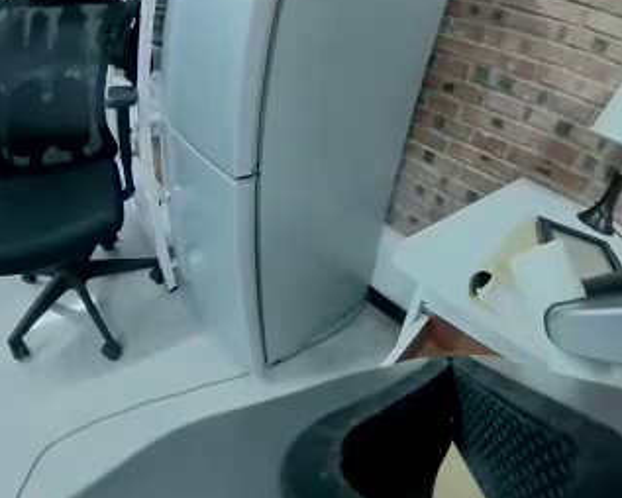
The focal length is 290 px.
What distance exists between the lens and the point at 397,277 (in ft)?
3.646

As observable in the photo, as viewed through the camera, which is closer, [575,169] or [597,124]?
[597,124]

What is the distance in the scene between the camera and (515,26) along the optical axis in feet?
1.711

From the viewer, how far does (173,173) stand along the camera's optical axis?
86.7 centimetres

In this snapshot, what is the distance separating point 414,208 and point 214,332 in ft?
2.719

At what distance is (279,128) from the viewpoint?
1.853 feet

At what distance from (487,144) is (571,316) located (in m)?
0.789

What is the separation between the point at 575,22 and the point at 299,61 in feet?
2.214

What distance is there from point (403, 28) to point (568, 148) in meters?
0.527

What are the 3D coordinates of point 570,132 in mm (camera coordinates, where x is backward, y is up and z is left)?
(-507, 297, -620)

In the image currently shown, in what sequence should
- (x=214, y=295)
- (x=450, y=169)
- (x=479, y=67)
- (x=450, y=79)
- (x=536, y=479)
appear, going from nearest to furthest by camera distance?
(x=536, y=479)
(x=479, y=67)
(x=450, y=79)
(x=450, y=169)
(x=214, y=295)

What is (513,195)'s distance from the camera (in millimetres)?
522

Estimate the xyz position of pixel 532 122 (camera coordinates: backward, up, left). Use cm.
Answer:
(-57.8, 33.9, -55.3)

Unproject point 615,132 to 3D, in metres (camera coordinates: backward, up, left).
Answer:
(-0.314, 0.214, -0.525)

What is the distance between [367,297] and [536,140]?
91.0 cm

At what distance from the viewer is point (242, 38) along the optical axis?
43.0 cm

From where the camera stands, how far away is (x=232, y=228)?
0.642 m

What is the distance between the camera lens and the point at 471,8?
1.953 feet

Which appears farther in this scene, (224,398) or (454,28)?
(224,398)

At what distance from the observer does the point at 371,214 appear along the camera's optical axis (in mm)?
960

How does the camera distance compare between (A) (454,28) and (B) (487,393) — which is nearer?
(B) (487,393)

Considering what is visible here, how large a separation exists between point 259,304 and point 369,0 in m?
0.748

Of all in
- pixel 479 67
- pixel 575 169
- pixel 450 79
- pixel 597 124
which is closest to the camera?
pixel 597 124
